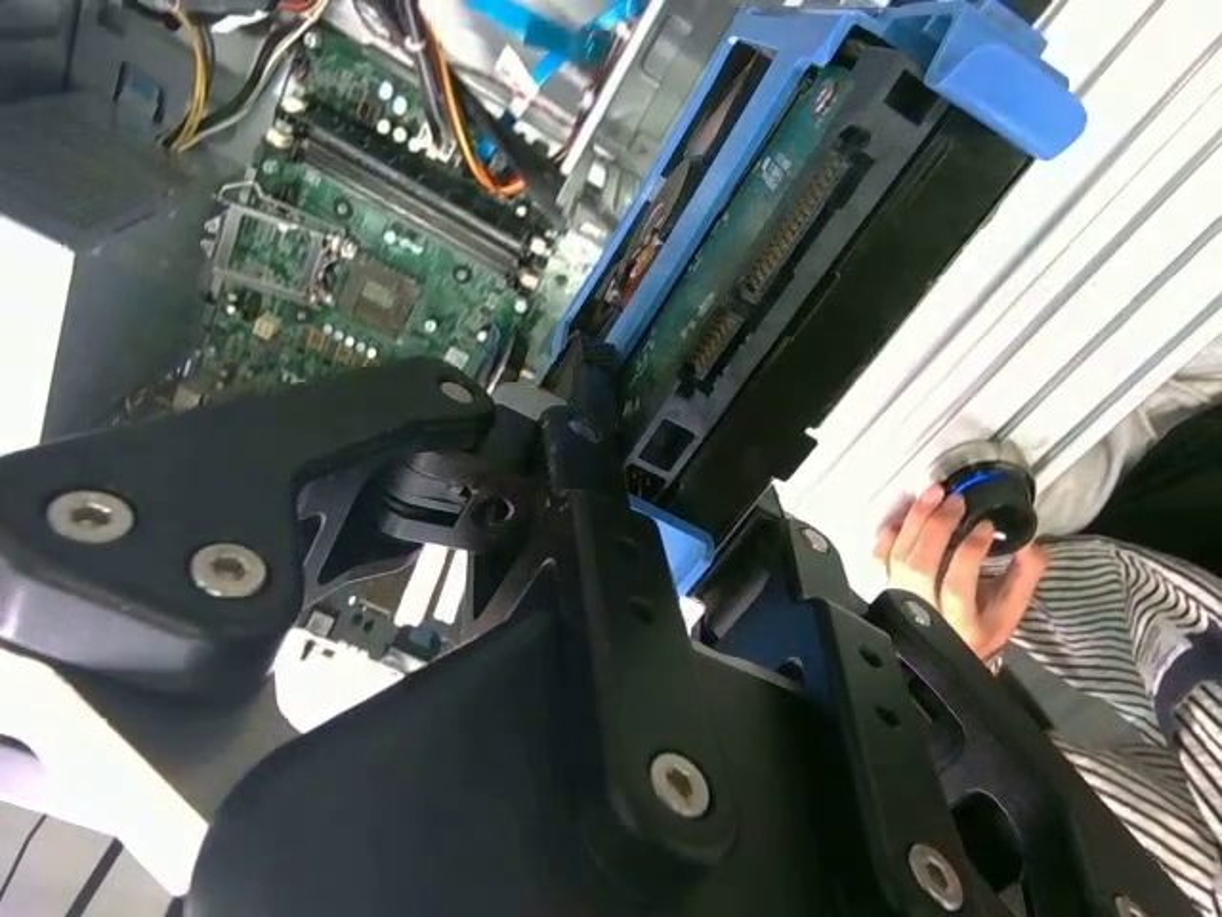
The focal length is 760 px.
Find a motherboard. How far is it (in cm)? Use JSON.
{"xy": [363, 287], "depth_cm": 45.0}
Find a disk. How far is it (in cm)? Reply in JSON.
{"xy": [804, 251], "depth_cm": 10.8}
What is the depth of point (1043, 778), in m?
0.090
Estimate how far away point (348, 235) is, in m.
0.434
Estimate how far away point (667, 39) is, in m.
0.370
